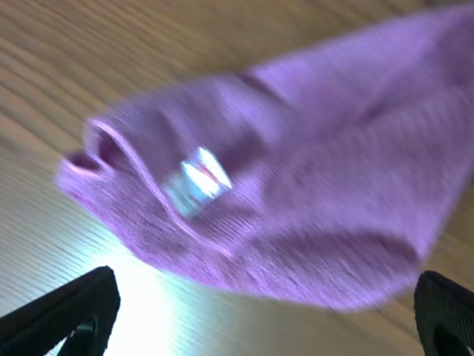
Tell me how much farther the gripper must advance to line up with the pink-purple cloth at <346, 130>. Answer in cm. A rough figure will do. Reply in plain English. To be level with the pink-purple cloth at <346, 130>, the gripper must still advance 14 cm.
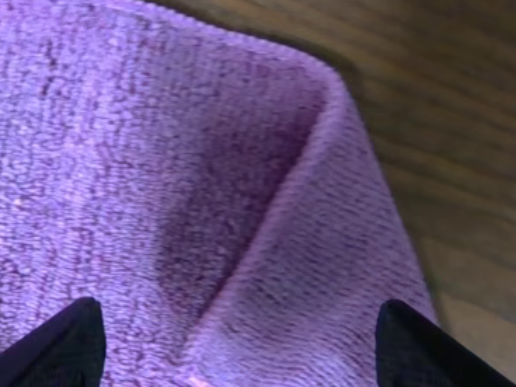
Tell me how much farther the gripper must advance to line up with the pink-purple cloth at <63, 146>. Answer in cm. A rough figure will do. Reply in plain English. To be level with the pink-purple cloth at <63, 146>, the gripper must still advance 4 cm.
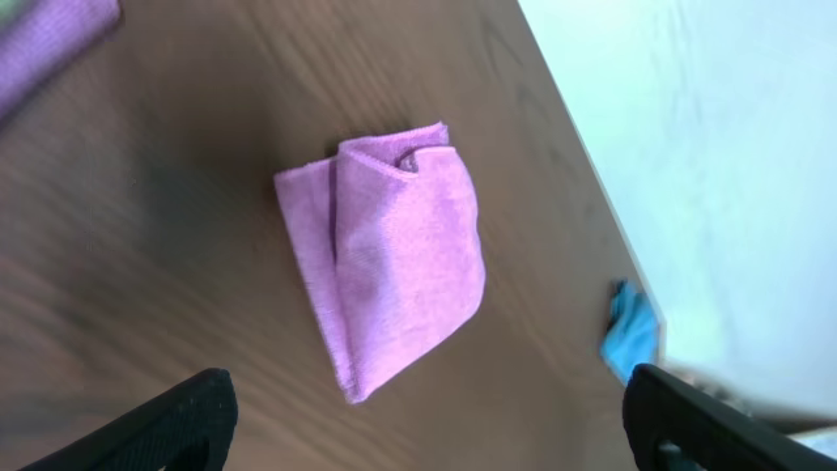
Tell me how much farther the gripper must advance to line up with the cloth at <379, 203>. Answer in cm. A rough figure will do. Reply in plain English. To be level with the cloth at <379, 203>, the gripper must still advance 15 cm.
